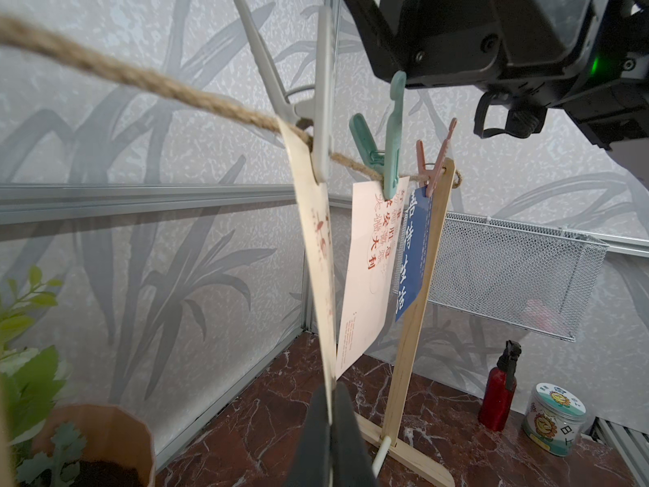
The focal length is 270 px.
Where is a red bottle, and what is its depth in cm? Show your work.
Pixel: (501, 384)
Edge pixels: (489, 429), (512, 341)
Size in pixels = sqrt((512 - 489)^2 + (429 - 341)^2) = 91 px
Physical size ≈ 18.5 cm
Depth = focal length * physical size / size in pixels = 270 * 18.5 / 91 = 54.9 cm
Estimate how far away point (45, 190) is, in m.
0.254
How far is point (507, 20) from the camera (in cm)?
10.7
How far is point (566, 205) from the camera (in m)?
0.570
